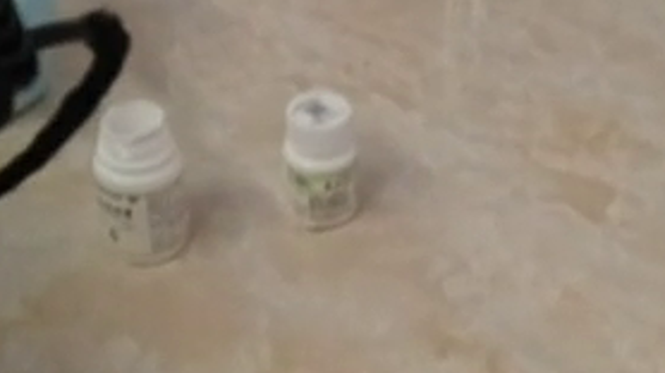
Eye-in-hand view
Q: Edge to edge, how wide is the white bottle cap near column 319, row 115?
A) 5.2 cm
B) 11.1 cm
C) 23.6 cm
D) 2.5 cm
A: D
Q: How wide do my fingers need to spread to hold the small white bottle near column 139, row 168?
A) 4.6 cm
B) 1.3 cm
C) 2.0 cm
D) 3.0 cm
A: D
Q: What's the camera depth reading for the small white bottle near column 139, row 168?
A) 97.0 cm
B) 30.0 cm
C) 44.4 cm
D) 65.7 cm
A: C
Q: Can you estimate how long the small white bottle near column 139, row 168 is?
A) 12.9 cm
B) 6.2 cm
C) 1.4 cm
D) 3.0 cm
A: B
